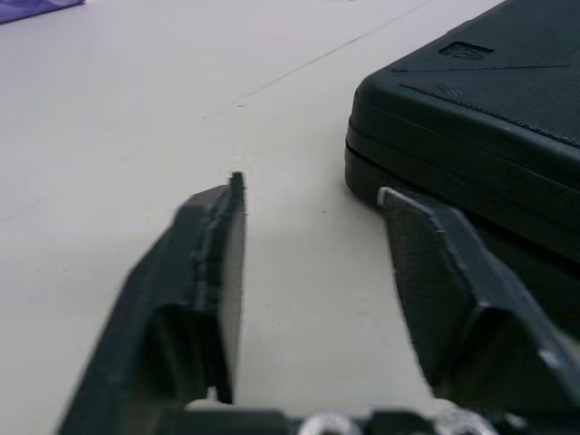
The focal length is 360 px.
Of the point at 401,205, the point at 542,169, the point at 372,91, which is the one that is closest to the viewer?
the point at 401,205

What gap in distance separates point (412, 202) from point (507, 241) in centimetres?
6.9

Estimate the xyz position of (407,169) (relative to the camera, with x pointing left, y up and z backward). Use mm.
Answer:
(-48, 19, -145)

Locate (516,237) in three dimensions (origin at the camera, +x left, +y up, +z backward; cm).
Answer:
(-7.9, -0.8, -12.3)

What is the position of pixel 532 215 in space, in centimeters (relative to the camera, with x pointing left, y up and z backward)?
(-8.0, 0.0, -11.6)

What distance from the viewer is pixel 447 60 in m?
0.158

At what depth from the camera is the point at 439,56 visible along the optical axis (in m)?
0.161

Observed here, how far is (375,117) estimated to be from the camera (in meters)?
0.147

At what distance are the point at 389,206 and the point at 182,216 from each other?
0.054m

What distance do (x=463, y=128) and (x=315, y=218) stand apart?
0.072m

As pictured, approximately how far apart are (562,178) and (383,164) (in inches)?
2.52

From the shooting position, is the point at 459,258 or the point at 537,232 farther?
the point at 537,232

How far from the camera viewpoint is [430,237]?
0.069 metres

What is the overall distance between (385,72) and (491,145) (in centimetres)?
5.8

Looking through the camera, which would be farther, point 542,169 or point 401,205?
point 542,169

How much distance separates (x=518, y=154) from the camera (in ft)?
0.369

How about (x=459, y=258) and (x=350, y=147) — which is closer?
(x=459, y=258)

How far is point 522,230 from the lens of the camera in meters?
0.120

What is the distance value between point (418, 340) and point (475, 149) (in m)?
0.077

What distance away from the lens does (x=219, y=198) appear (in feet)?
0.251

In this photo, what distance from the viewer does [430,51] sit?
16.7 centimetres

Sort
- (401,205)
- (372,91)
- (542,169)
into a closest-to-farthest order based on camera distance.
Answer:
(401,205)
(542,169)
(372,91)

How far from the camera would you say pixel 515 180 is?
0.381 ft
